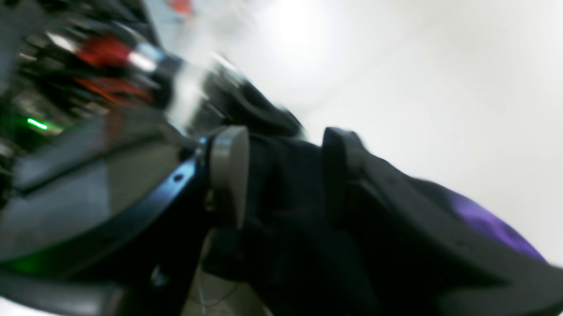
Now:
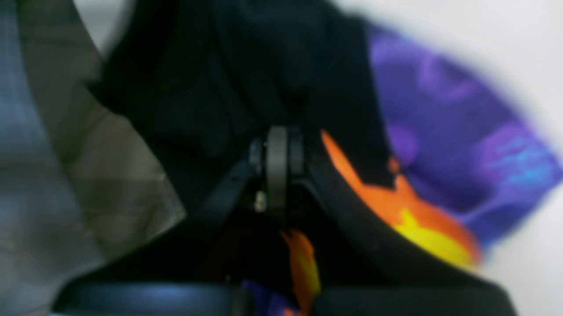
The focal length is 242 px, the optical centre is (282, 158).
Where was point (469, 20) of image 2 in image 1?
[512, 183]
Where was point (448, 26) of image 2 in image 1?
[495, 186]
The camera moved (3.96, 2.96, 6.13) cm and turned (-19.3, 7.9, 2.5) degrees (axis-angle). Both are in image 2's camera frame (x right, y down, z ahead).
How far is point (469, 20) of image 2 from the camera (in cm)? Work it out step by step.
Same point in image 1: (512, 183)
Lens distortion: small
Corrected for the turn = (512, 183) rotated by (19.3, -7.9, -2.5) degrees = (460, 93)
Disparity in y = 93 − 20 = 73 px
Pixels from centre = 93 − 158 = -65 px
Depth = (focal length × move down − pixels from centre × move ahead) / disparity = (242 × 2.96 − (-65) × 6.13) / 73 = (716.32 − (-398.45)) / 73 = 1114.77 / 73 = 15.3 cm
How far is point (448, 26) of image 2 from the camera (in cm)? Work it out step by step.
Same point in image 1: (495, 186)
Lens distortion: small
Corrected for the turn = (495, 186) rotated by (19.3, -7.9, -2.5) degrees = (445, 97)
Disparity in y = 97 − 26 = 71 px
Pixels from centre = 97 − 158 = -61 px
Depth = (focal length × move down − pixels from centre × move ahead) / disparity = (242 × 2.96 − (-61) × 6.13) / 71 = (716.32 − (-373.93)) / 71 = 1090.25 / 71 = 15.4 cm
